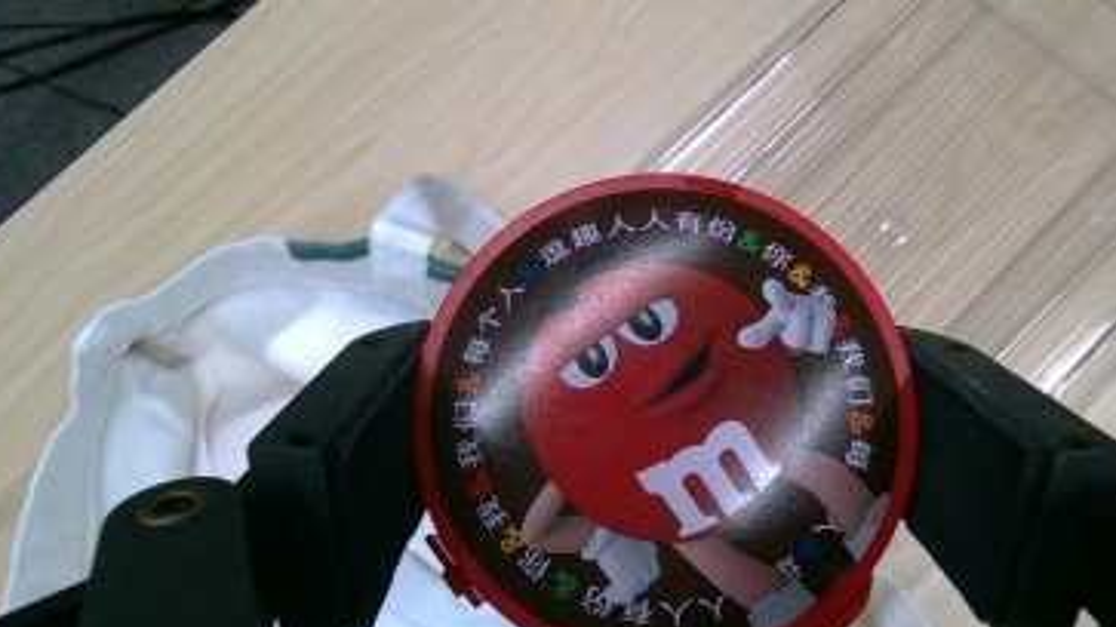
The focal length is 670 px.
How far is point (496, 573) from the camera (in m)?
0.09
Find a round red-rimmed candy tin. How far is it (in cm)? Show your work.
Location: (662, 434)
Edges: (419, 424), (914, 424)
Apparent size = 914 − 419 = 495 px
Physical size ≈ 6.6 cm
Depth = focal length × physical size ÷ apparent size = 670 × 6.6 ÷ 495 = 8.9 cm
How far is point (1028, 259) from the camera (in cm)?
31.4
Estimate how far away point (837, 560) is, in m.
0.09
